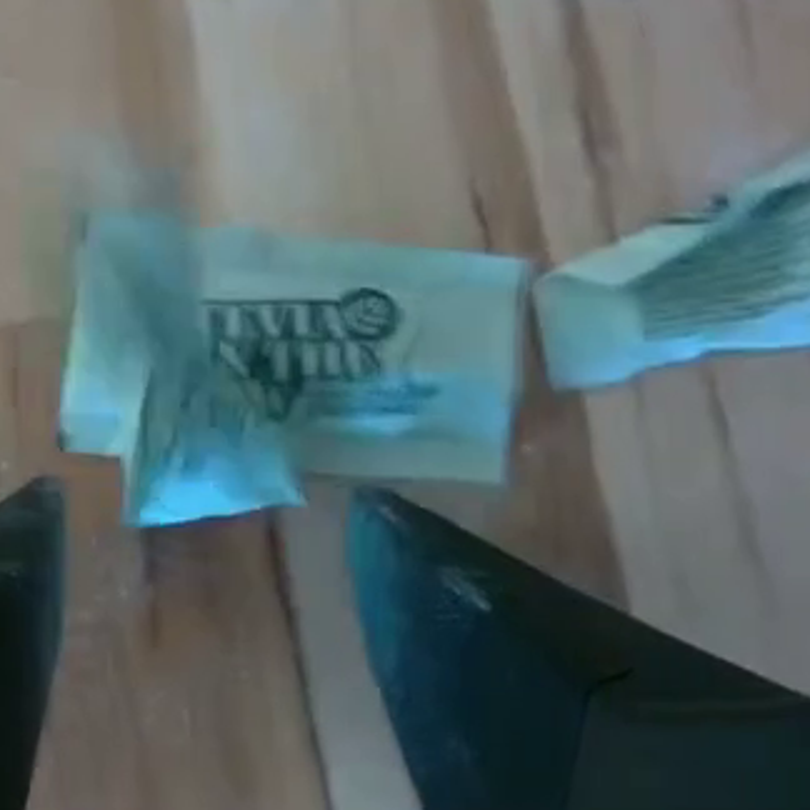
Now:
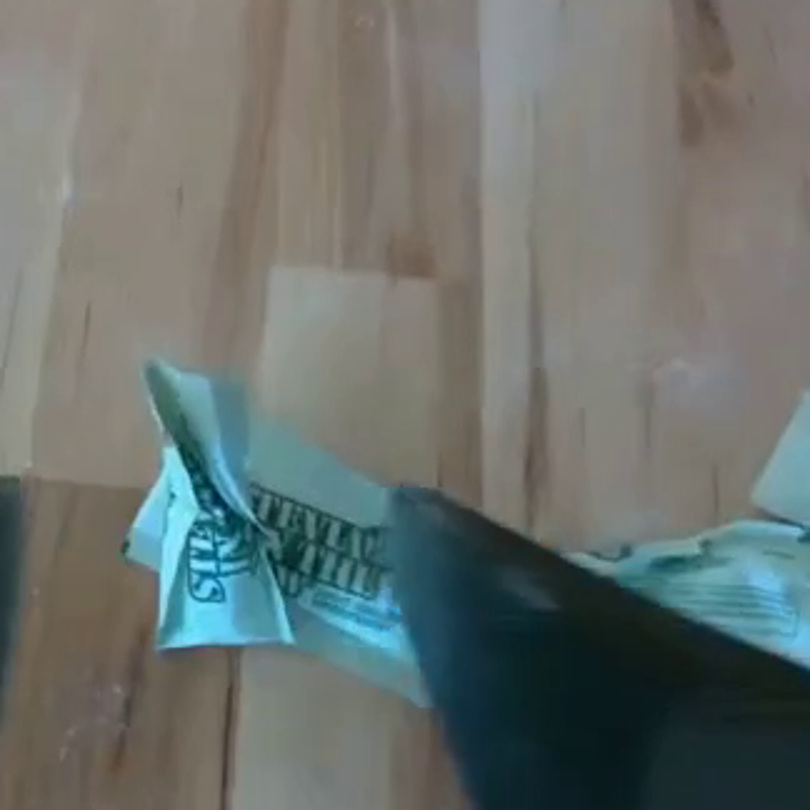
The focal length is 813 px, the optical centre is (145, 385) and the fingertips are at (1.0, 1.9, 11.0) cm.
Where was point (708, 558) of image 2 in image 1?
out of view
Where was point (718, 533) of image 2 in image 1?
out of view
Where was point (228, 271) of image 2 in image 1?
out of view
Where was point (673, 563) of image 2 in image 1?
[788, 197]
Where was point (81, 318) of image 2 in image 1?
out of view
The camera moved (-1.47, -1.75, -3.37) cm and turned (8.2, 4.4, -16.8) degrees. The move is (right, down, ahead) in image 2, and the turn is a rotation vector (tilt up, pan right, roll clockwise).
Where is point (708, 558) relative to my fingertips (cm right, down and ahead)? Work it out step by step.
Same point in image 1: out of view, so can't triangulate
Estimated depth ≈ 14.4 cm
Right of the camera = (x − centre x) × depth / focal length = (708 − 145) × 14.4 / 813 = 10.0 cm
Down from the camera = (y − centre y) × depth / focal length = (558 − 385) × 14.4 / 813 = 3.1 cm
From the fingertips = (right, down, depth) − fingertips = (10.0, 3.1, 14.4) − (1.0, 1.9, 11.0) = (9.0, 1.2, 3.4) cm
Would closing now pinch that exact spot? no
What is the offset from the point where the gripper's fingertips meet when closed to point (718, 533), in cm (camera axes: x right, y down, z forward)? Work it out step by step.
Same point in image 1: out of view, so can't triangulate
Estimated depth ≈ 14.6 cm
Right of the camera = (x − centre x) × depth / focal length = (718 − 145) × 14.6 / 813 = 10.3 cm
Down from the camera = (y − centre y) × depth / focal length = (533 − 385) × 14.6 / 813 = 2.7 cm
From the fingertips = (right, down, depth) − fingertips = (10.3, 2.7, 14.6) − (1.0, 1.9, 11.0) = (9.3, 0.8, 3.6) cm
Would closing now pinch that exact spot? no
